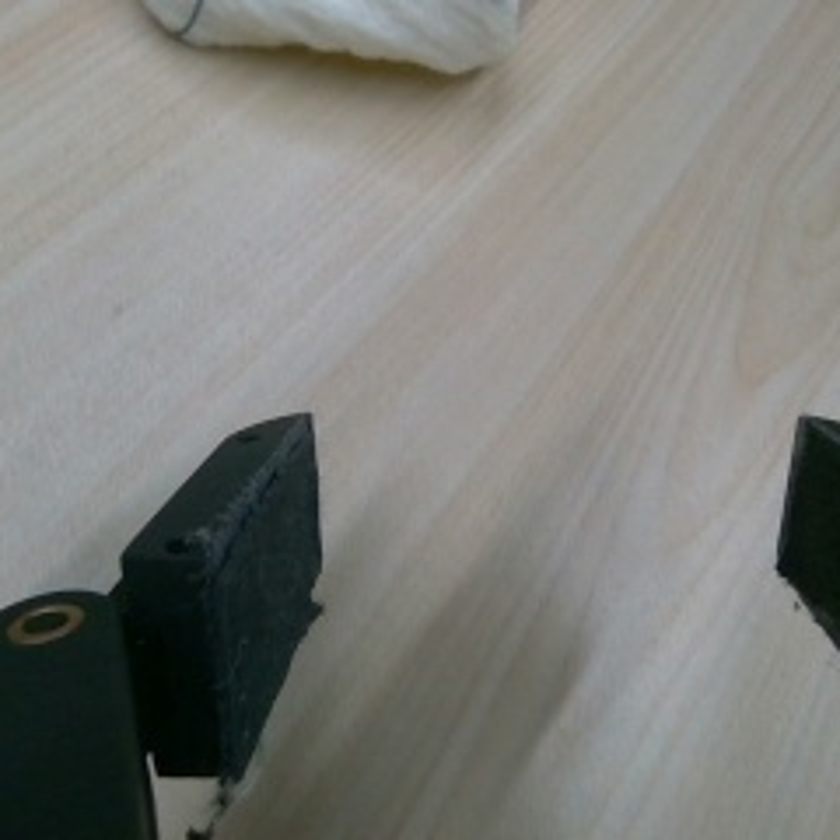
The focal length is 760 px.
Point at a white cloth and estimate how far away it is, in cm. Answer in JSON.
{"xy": [453, 36], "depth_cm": 14.9}
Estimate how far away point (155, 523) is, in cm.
7.2
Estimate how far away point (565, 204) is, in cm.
16.8
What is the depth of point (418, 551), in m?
0.13
